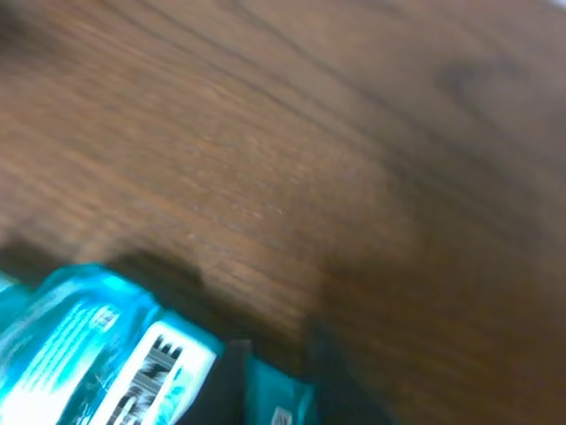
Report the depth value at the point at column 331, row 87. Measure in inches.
7.7 inches

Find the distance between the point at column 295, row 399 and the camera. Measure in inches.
4.6 inches

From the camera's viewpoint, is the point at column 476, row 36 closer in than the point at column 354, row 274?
no

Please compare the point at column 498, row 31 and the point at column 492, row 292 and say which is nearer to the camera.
the point at column 492, row 292

